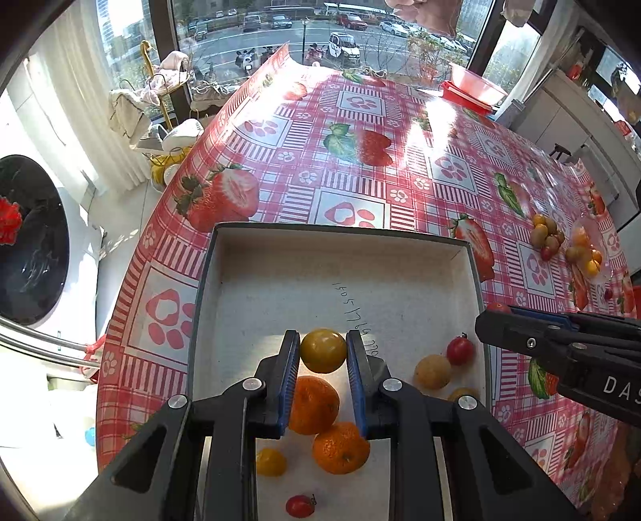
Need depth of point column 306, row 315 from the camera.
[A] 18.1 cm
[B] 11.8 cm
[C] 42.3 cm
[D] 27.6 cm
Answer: A
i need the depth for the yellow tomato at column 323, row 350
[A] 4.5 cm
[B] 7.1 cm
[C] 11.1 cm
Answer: C
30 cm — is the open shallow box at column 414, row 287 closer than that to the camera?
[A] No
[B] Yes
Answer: B
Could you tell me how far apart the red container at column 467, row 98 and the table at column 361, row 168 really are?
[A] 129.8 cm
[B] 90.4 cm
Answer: A
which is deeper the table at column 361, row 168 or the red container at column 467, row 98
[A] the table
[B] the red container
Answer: B
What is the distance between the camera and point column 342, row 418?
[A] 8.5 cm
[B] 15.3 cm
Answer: B
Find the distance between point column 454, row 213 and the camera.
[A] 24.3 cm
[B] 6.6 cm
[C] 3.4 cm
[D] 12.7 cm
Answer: A
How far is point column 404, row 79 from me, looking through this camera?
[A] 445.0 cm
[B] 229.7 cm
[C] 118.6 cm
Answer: C
